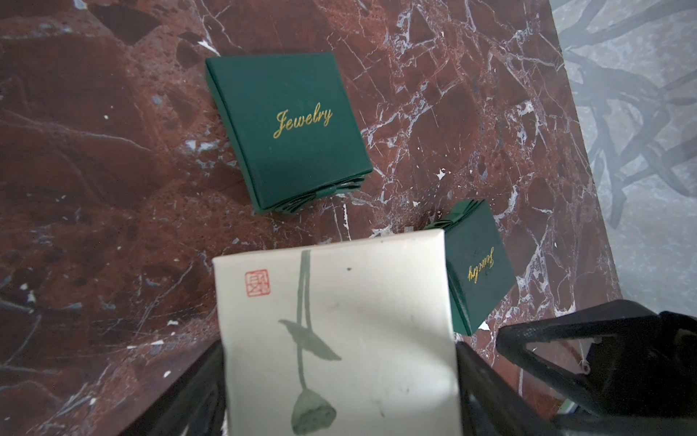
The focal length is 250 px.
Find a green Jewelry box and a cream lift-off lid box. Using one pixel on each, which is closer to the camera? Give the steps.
Green Jewelry box: pixel (279, 96), depth ≈ 15.2 cm
Cream lift-off lid box: pixel (335, 320), depth ≈ 8.8 cm
Comparison: 8.8 < 15.2
Closer to the camera: cream lift-off lid box
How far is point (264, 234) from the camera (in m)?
0.172
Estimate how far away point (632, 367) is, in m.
0.137
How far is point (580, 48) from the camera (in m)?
0.481
